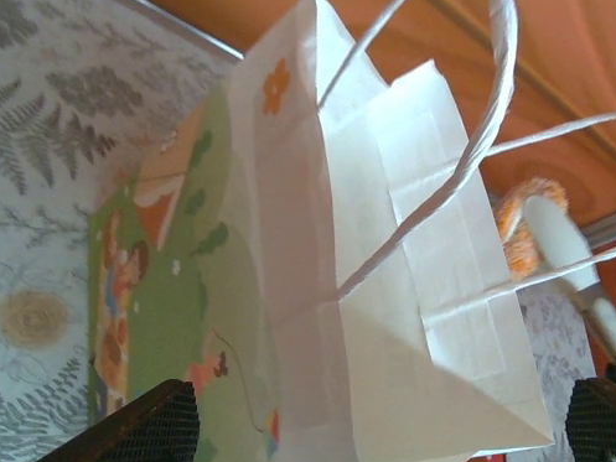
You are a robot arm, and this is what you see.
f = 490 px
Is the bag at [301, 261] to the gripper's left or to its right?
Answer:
left
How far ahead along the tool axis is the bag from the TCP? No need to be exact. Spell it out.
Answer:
eight centimetres
